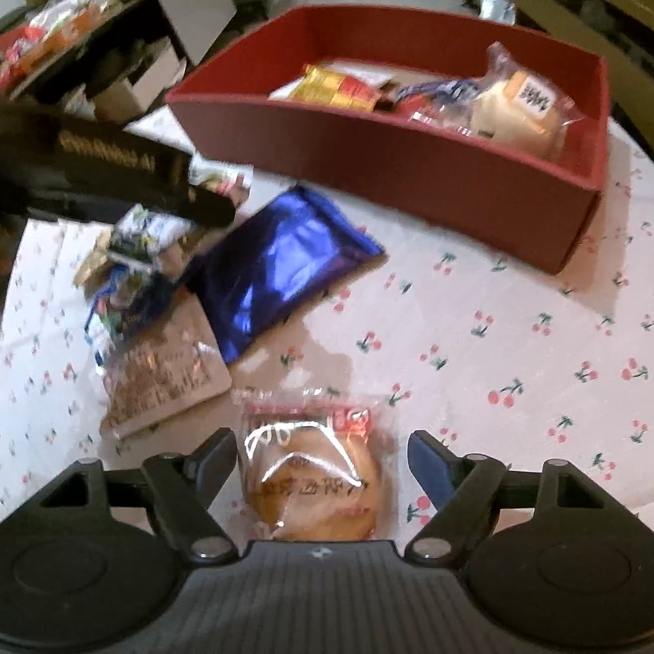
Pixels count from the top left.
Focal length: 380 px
(1) If this photo were placed immediately to the right of another photo, would the red box at (522,205) be closer to the join than to this photo's outer edge?
Solution: No.
(2) Relative to the shiny purple-blue packet at (291,250), does the round golden pastry at (305,500) belong to the foreground or the background of the shot?
Solution: The foreground.
